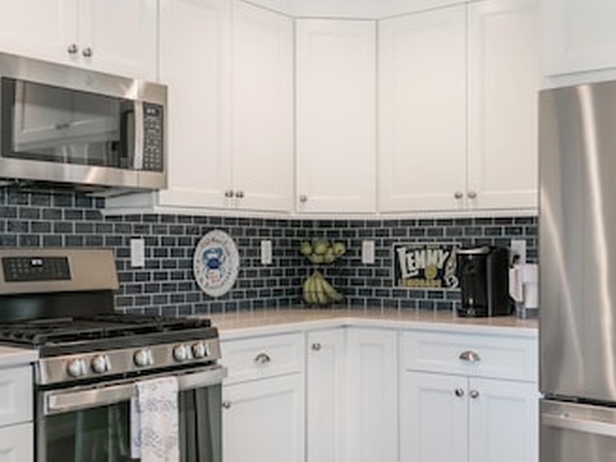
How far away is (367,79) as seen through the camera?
4.05 m

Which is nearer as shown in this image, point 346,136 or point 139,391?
point 139,391

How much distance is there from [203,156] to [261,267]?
901mm

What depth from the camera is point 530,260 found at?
3.87 metres

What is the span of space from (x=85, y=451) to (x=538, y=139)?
6.46 feet

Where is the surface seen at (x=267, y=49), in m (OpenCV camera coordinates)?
(-0.18, -0.81, 3.86)

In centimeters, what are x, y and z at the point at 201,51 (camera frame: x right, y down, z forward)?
(-44, -74, 353)

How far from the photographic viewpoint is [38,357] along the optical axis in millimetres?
2460

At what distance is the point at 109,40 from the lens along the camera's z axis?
3127mm

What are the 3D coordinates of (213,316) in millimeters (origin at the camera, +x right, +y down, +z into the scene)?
(-426, 383, 3846)

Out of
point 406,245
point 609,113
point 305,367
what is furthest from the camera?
point 406,245

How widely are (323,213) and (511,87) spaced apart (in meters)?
1.01

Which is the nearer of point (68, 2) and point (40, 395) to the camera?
point (40, 395)

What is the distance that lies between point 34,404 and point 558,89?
204 cm

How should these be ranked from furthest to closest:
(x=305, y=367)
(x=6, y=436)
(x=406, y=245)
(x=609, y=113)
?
1. (x=406, y=245)
2. (x=305, y=367)
3. (x=609, y=113)
4. (x=6, y=436)

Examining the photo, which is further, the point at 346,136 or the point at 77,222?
the point at 346,136

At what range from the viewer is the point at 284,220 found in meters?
4.39

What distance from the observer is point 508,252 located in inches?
150

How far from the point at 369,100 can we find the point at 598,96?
130 cm

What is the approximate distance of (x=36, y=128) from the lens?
111 inches

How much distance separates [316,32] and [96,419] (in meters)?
2.17

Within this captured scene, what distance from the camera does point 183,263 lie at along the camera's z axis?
151 inches

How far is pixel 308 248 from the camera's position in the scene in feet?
14.3
